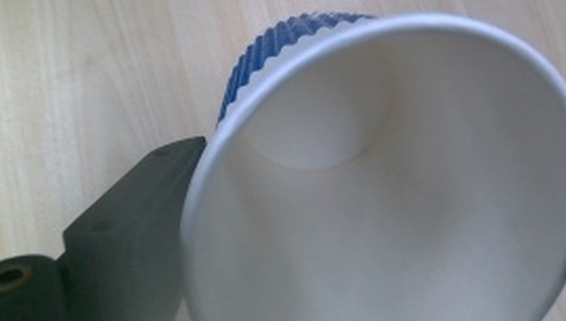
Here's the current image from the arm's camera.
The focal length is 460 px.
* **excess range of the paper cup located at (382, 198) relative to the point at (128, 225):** 7.7 cm
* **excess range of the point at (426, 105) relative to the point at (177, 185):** 4.8 cm
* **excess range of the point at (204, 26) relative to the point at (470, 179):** 9.0 cm
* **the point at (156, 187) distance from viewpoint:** 7.6 cm
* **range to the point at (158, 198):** 7.4 cm
